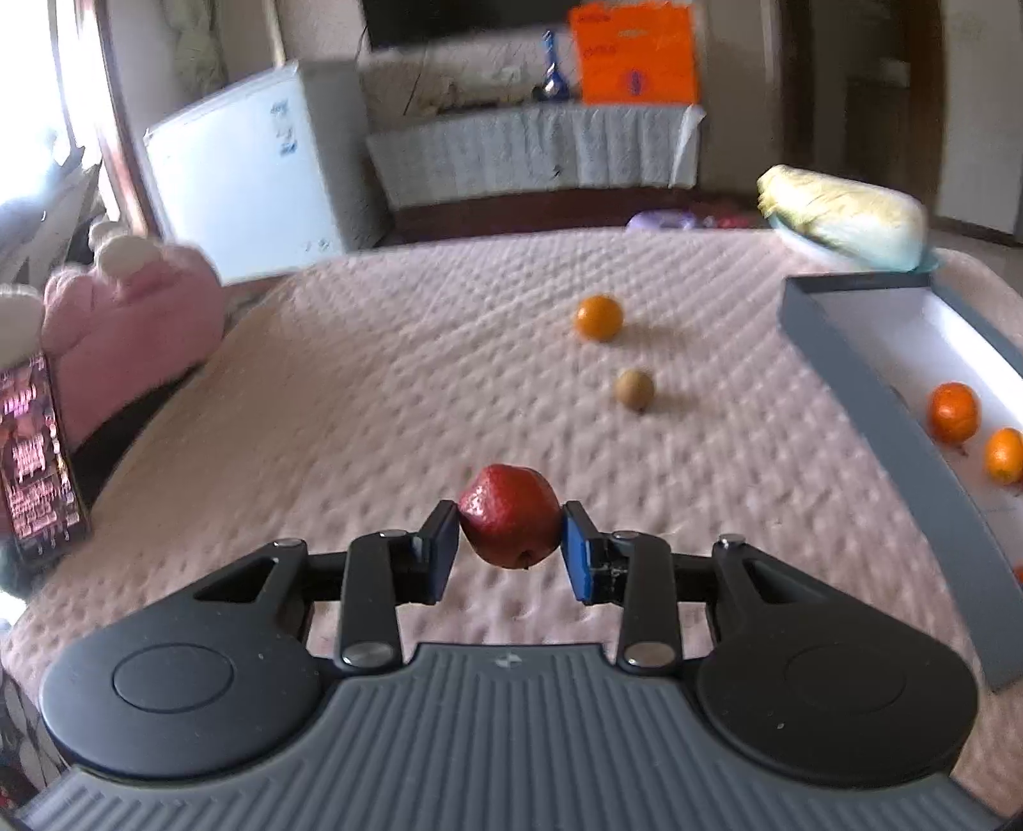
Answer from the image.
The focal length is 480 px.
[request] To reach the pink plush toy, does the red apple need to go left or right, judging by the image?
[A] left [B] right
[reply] [A] left
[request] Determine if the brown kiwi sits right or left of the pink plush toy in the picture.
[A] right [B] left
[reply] [A] right
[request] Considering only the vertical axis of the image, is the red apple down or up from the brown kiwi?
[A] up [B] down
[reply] [B] down
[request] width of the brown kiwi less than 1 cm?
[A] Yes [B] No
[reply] [B] No
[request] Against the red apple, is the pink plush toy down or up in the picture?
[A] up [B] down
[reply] [A] up
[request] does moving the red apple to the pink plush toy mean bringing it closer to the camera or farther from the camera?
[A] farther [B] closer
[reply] [A] farther
